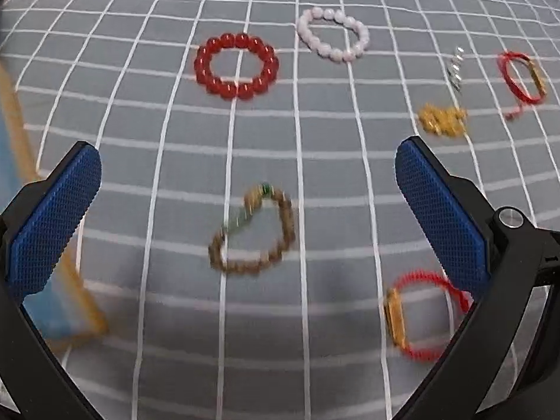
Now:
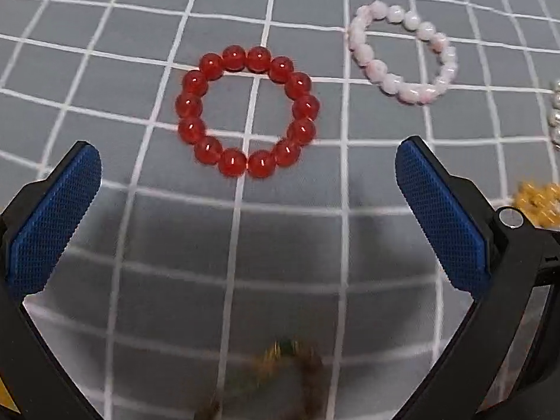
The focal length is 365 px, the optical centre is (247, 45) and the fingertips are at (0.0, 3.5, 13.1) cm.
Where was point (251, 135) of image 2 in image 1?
[239, 78]
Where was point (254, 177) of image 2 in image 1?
[241, 99]
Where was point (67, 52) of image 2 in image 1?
[122, 41]
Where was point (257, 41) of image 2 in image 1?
[241, 31]
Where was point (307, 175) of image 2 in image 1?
[273, 97]
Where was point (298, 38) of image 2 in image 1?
[265, 30]
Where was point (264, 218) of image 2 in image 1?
[248, 118]
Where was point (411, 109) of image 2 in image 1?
[339, 65]
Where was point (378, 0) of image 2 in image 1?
[317, 7]
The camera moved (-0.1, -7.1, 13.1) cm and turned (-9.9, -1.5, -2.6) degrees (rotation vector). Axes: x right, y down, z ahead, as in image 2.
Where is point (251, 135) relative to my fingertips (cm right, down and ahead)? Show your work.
Match in image 1: (239, 78)
Lens distortion: small
Corrected for the turn = (239, 78) rotated by (9.9, 1.5, 2.6) degrees = (249, 15)
Shift in y = 15 - 135 = -120 px
Pixels from centre = 15 - 45 = -30 px
Depth = (focal length × move down - pixels from centre × move ahead) / shift = (365 × (-7.1) - (-30) × 13.1) / (-120) = (-2591.5 - (-393)) / (-120) = -2198.5 / (-120) = 18.3 cm
Right of the camera = (x - centre x) × depth / focal length = (251 - 247) × 18.3 / 365 = 0.2 cm
Down from the camera = (y - centre y) × depth / focal length = (135 - 45) × 18.3 / 365 = 4.5 cm
Offset = (right, down, depth) - fingertips = (0.2, 4.5, 18.3) - (0.0, 3.5, 13.1) = (0.2, 1.0, 5.2) cm
If I closed now, would that point be between the fingertips? no
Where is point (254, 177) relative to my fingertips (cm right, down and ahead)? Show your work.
Match in image 1: (241, 99)
Lens distortion: small
Corrected for the turn = (241, 99) rotated by (9.9, 1.5, 2.6) degrees = (250, 35)
Shift in y = 35 - 177 = -142 px
Pixels from centre = 35 - 45 = -10 px
Depth = (focal length × move down - pixels from centre × move ahead) / shift = (365 × (-7.1) - (-10) × 13.1) / (-142) = (-2591.5 - (-131)) / (-142) = -2460.5 / (-142) = 17.3 cm
Right of the camera ≈ 0.3 cm
Down from the camera ≈ 6.5 cm
Offset = (right, down, depth) - fingertips = (0.3, 6.5, 17.3) - (0.0, 3.5, 13.1) = (0.3, 3.0, 4.2) cm
If I closed now, would that point be between the fingertips? no
